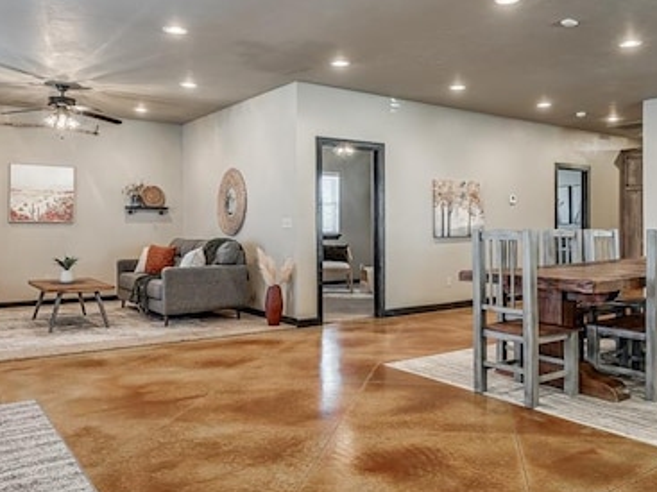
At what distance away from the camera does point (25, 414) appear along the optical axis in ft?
12.4

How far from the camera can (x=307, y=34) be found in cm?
510

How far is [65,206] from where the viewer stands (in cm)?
904

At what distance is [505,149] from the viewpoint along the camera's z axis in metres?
8.86

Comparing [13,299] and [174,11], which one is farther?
[13,299]

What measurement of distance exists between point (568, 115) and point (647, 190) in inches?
69.8

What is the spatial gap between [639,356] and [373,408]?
234 cm

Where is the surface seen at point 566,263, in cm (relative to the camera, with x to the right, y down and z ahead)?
(204, 15, 512)

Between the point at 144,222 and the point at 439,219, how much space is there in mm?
4612

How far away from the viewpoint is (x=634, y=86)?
6736 mm

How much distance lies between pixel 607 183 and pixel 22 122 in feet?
29.9

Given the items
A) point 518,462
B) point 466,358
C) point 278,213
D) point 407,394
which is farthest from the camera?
point 278,213

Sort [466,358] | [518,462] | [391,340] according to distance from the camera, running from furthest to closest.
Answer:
[391,340], [466,358], [518,462]

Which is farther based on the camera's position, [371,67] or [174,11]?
[371,67]

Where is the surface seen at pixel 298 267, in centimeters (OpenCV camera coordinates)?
(-33, 23, 694)

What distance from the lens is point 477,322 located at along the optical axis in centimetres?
416

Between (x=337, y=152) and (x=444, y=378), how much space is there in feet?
24.8

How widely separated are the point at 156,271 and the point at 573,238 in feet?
17.4

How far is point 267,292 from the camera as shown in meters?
7.05

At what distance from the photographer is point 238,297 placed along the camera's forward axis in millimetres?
7386

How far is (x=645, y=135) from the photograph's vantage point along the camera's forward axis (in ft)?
24.6

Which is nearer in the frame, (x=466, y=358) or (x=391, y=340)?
(x=466, y=358)

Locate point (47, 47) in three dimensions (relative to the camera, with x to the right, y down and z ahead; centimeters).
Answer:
(-253, -181, 566)
